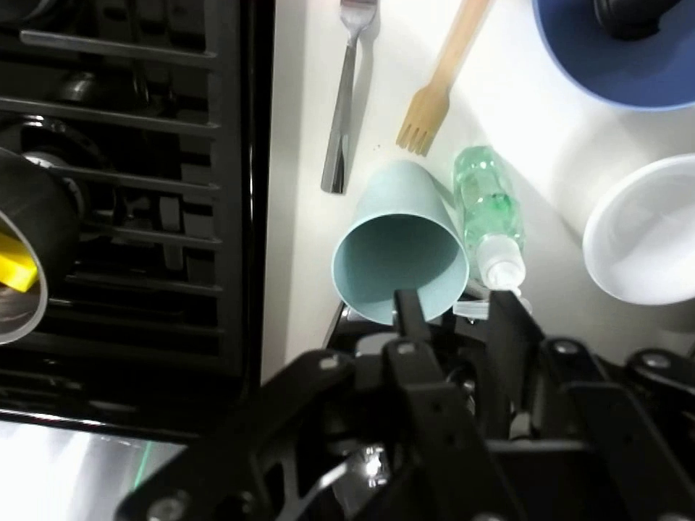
The wooden fork at (429, 109) to the steel fork at (343, 119), how far?
6.8 cm

The white countertop at (302, 239) to the surface at (531, 413), how far?
37.6 cm

The surface at (6, 244) to the surface at (202, 496), how far?
45.7 cm

